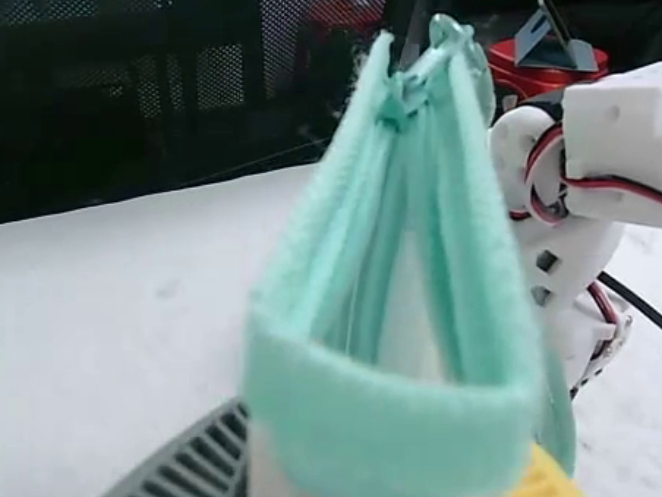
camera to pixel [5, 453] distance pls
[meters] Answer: 0.302 m
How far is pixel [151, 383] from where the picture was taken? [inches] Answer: 13.1 in
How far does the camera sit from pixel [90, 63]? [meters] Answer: 0.597 m
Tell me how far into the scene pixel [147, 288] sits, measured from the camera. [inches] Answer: 15.4 in
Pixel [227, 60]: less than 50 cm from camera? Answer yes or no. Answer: No
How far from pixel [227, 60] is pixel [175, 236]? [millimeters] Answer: 283 mm
